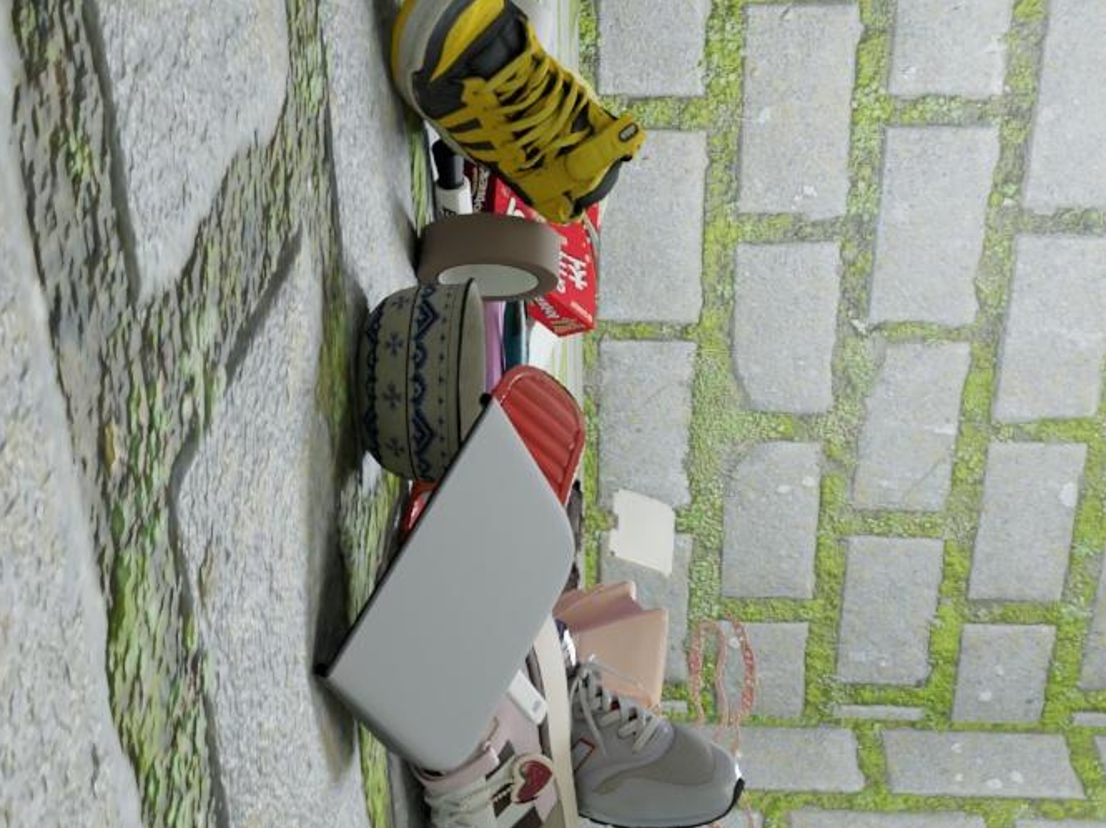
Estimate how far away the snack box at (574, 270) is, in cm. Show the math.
Edge pixels: (471, 162), (558, 336)
True span ~ 16.1 cm
Apparent span = sqrt((558 - 471)**2 + (336 - 162)**2) = 195 px
Focal length ~ 1530 px
Depth = focal length * true span / apparent span = 1530 * 16.1 / 195 = 126.3 cm
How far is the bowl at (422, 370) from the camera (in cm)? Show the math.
Edge pixels: (418, 284), (433, 483)
True span ~ 10.8 cm
Apparent span = sqrt((433 - 418)**2 + (483 - 284)**2) = 200 px
Depth = focal length * true span / apparent span = 1530 * 10.8 / 200 = 82.6 cm
